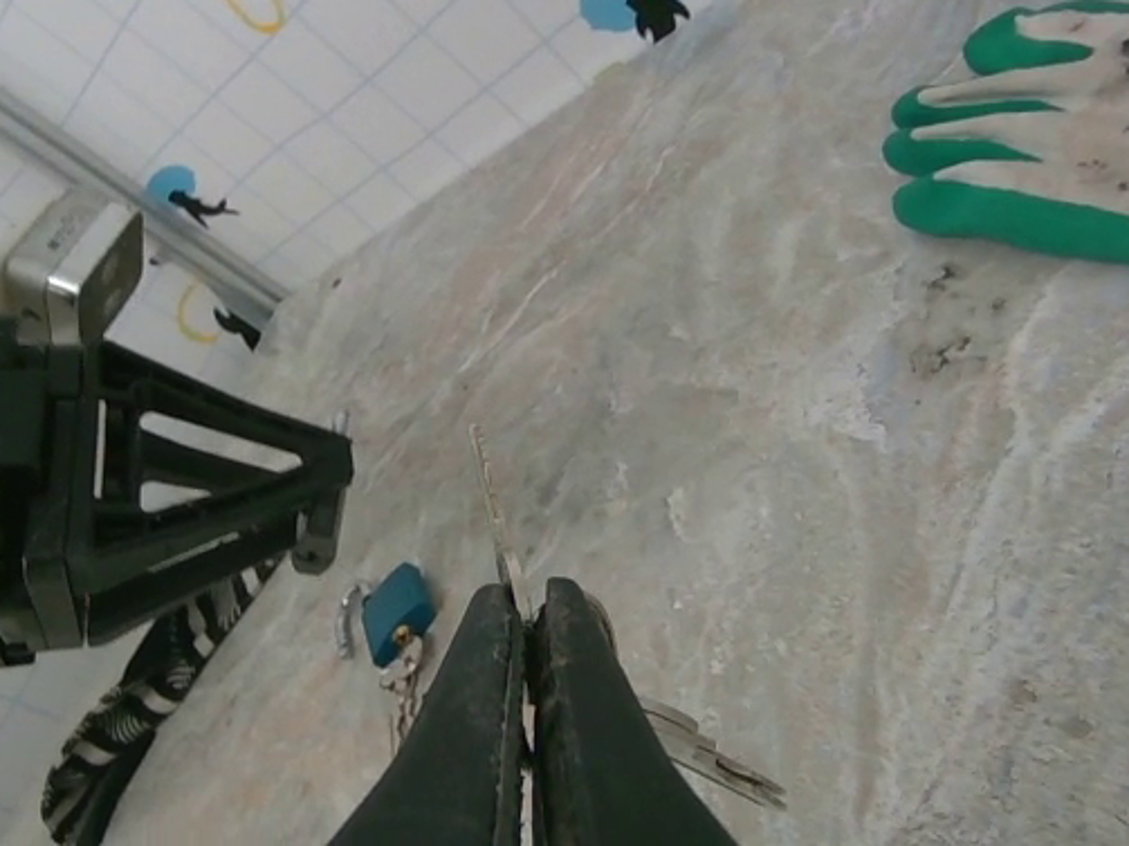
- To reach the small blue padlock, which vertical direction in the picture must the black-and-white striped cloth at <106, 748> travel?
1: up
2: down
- 1
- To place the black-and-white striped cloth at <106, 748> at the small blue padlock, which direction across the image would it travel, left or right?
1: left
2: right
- 2
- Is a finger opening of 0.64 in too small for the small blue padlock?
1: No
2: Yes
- 2
